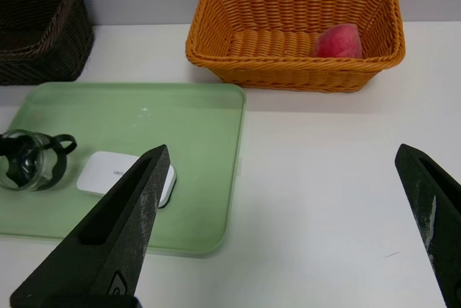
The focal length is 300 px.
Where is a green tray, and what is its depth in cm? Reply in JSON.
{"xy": [123, 118], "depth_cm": 47.4}
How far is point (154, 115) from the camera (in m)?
0.472
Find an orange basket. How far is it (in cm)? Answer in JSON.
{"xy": [252, 36], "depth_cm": 53.2}
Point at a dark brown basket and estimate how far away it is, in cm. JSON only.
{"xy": [26, 37], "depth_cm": 58.6}
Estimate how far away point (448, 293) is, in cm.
8.3
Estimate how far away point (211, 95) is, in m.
0.480
